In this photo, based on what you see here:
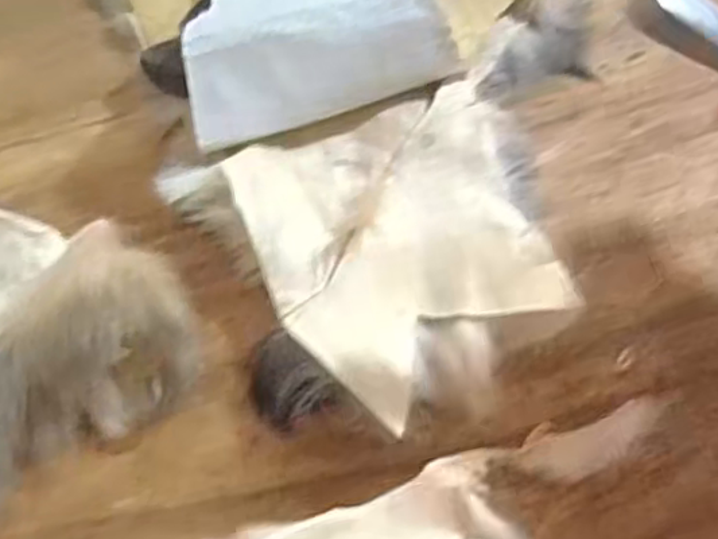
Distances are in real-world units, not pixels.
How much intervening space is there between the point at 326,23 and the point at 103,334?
165 mm

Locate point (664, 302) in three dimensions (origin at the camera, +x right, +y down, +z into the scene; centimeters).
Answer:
(12.7, 1.4, 34.1)

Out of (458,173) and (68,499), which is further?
(458,173)

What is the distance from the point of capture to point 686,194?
1.197ft

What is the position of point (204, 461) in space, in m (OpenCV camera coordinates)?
(-0.061, 0.076, 0.328)

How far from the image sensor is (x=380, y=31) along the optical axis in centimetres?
36.6

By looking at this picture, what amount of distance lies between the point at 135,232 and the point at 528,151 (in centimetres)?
18.3

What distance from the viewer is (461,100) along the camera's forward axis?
1.242 ft

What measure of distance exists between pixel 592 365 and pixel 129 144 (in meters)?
0.243

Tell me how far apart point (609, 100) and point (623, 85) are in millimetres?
11

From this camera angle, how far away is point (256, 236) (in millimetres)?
346

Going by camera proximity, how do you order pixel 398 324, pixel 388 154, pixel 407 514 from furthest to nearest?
pixel 388 154 > pixel 398 324 > pixel 407 514

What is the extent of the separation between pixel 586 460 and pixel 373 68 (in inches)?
7.51

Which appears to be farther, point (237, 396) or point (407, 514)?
point (237, 396)

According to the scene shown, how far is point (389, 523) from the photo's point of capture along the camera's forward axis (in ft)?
0.980

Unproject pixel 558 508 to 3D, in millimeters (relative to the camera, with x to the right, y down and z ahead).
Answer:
(74, 89, 306)

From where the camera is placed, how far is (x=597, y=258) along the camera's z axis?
0.353 meters

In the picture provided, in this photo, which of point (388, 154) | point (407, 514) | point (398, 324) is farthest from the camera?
point (388, 154)

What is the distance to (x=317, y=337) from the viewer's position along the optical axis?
0.321 metres

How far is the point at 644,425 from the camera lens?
0.302 m

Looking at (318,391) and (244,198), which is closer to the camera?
(318,391)

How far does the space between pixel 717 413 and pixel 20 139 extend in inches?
13.75

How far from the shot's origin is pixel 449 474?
306mm
